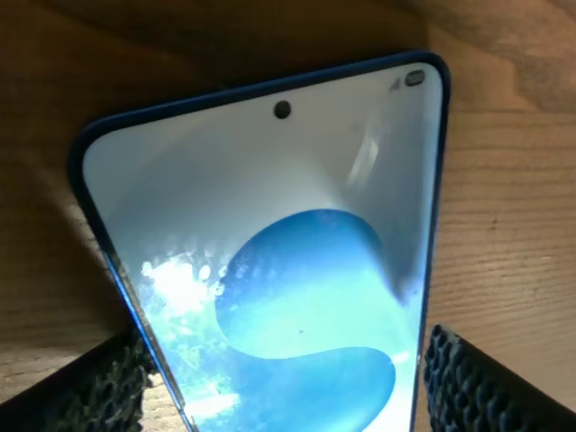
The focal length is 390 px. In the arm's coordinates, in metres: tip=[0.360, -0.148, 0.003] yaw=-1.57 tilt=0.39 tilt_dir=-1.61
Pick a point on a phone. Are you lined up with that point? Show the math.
Phone: pixel (257, 187)
Going straight down, the gripper lands at: (280, 341)
Offset right in the image ~ -0.004 m
Offset up in the image ~ 0.042 m
Image right, in the arm's axes = (cos(yaw), sin(yaw)) = (cos(-1.57), sin(-1.57)) = (0.001, -1.000)
Image up, in the arm's axes = (-sin(yaw), cos(yaw)) = (1.000, 0.001)
Move = offset right * image right + offset up * image up = -0.004 * (0.001, -1.000) + 0.042 * (1.000, 0.001) = (0.042, 0.004) m
Goal = tip + move = (0.360, -0.148) + (0.042, 0.004) = (0.402, -0.144) m
Length of the move = sqrt(0.042**2 + 0.004**2) = 0.042 m
Lined up (within 0.02 m)? 0.042 >= 0.02, so no
